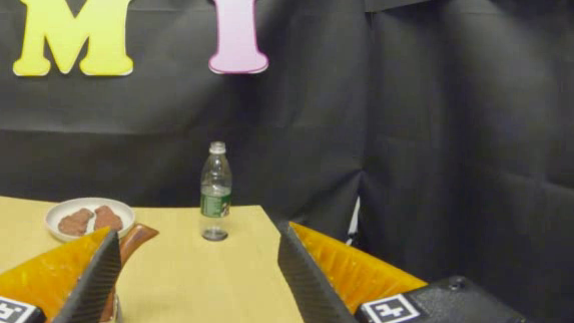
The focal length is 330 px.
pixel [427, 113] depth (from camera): 82.1 centimetres.
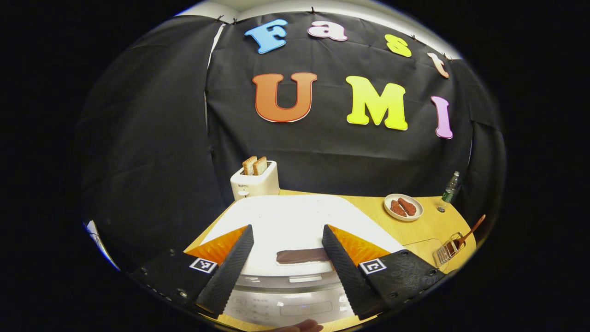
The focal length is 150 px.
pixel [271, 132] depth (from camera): 64.4 centimetres.
